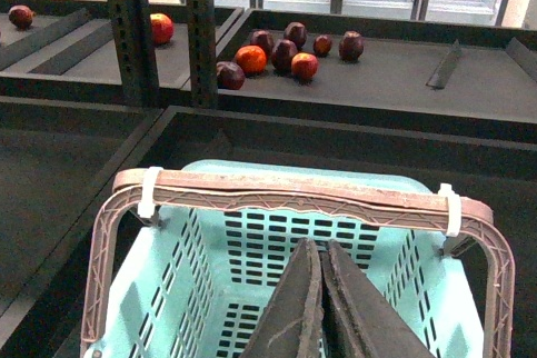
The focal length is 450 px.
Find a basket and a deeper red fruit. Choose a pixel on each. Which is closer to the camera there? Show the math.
Basket: at (199, 275), depth ≈ 53.0 cm
Deeper red fruit: at (285, 51), depth ≈ 129.2 cm
Compare the depths: 53.0 < 129.2
Closer: basket
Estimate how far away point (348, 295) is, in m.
0.078
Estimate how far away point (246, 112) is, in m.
1.006
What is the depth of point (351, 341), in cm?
7.0
